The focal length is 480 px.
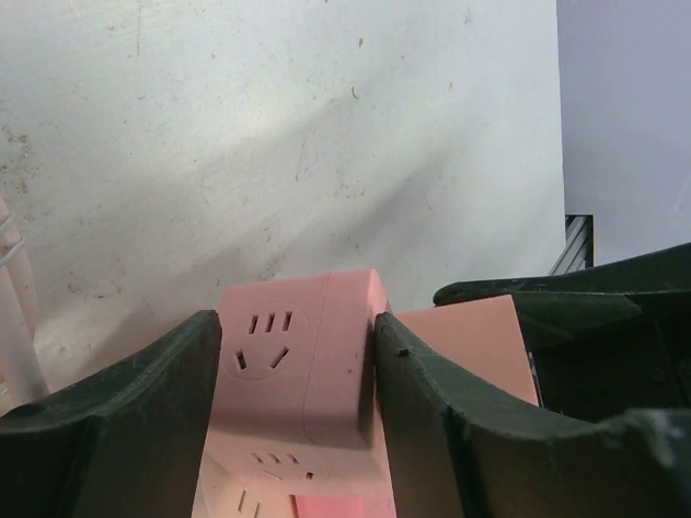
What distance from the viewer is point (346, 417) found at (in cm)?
12.6

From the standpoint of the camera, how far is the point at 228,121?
0.704 feet

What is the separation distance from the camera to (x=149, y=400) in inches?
3.33

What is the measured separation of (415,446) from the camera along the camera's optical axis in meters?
0.087

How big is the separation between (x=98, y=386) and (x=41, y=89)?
0.403 feet

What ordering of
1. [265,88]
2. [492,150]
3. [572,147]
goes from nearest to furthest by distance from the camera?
[265,88] → [492,150] → [572,147]

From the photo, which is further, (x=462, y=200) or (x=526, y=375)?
(x=462, y=200)

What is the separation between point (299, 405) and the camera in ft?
0.432

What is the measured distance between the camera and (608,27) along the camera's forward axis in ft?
1.757

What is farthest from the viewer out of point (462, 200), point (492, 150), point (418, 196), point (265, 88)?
point (492, 150)

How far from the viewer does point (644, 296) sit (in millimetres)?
170

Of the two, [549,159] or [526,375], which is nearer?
[526,375]

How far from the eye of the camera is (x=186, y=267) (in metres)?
0.209

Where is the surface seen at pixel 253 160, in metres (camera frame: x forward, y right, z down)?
(0.229, -0.045, -0.048)

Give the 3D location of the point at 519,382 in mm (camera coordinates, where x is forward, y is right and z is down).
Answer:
(137, 49, 35)

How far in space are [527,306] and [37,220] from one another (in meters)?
0.174

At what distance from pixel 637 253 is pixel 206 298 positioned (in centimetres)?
63.9

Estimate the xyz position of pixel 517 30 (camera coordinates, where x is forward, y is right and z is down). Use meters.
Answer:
(0.425, 0.149, -0.199)

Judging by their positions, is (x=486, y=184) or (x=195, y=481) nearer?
(x=195, y=481)

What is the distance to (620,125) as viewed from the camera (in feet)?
1.920

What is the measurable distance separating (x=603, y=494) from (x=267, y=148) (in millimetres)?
219

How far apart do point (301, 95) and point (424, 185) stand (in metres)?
0.134

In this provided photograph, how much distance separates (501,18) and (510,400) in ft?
1.315
